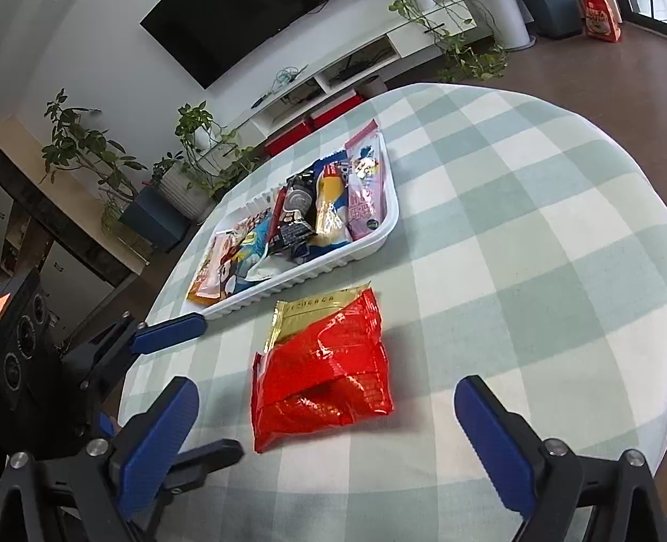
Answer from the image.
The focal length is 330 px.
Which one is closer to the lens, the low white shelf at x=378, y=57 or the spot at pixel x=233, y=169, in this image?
low white shelf at x=378, y=57
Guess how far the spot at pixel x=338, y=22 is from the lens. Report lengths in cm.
164.6
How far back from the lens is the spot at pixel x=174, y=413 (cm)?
8.8
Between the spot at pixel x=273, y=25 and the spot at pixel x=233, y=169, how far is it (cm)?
104.1
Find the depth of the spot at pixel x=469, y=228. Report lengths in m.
0.223
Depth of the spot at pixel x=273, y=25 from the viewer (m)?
1.620
